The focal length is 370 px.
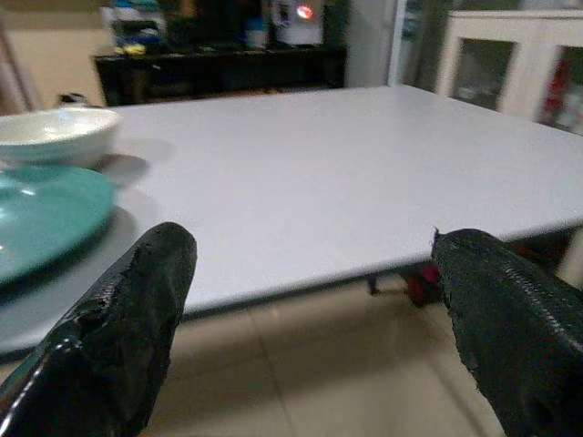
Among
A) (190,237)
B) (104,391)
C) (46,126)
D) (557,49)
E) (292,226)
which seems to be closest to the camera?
(104,391)

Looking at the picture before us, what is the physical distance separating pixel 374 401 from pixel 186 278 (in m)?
0.90

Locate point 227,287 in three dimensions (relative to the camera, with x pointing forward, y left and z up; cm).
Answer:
(27.6, 4.7, -5.4)

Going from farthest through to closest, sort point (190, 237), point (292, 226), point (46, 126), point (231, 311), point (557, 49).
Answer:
point (557, 49)
point (46, 126)
point (292, 226)
point (231, 311)
point (190, 237)

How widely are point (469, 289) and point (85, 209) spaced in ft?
1.13

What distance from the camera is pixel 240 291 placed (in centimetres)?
27.1

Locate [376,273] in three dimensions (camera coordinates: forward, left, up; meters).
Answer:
(0.297, -0.070, -0.047)

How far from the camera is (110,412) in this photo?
0.202 feet

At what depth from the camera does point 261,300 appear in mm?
270

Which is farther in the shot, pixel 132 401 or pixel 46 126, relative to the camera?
pixel 46 126

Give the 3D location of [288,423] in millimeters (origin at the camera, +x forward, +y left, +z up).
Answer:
(822, 4, -467)

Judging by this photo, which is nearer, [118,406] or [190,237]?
[118,406]

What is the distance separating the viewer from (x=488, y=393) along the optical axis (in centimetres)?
7.8

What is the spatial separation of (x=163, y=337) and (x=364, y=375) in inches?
37.00

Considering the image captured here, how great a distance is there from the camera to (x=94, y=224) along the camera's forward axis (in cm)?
30.0

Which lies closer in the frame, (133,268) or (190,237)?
(133,268)

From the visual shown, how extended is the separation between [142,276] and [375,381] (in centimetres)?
94.8

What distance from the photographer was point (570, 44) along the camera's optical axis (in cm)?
85.3

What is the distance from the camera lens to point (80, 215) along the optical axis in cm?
33.4

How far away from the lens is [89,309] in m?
0.06

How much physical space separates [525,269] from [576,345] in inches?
0.68

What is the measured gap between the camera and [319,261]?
0.30 metres
